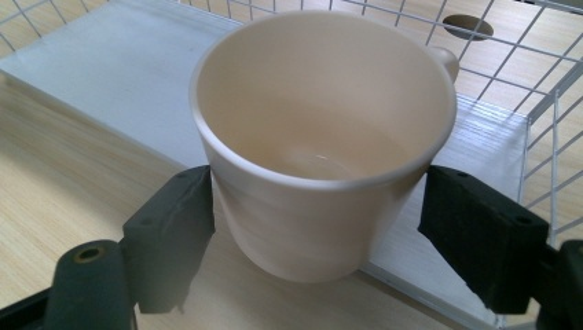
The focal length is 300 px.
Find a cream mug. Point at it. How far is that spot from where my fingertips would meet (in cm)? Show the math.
Where the fingertips would meet: at (314, 182), depth ≈ 11.2 cm
Cream mug: at (322, 95), depth ≈ 14.0 cm
Ahead = object depth - fingertip depth = 14.0 - 11.2 = 2.8 cm
Right of the fingertips ≈ 0.6 cm
Down from the fingertips ≈ -3.9 cm
Distance = √(ahead² + right² + down²) = √(2.8² + 0.6² + (-3.9)²) = 4.8 cm
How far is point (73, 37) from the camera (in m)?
0.266
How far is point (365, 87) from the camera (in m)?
0.123
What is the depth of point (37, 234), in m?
0.176
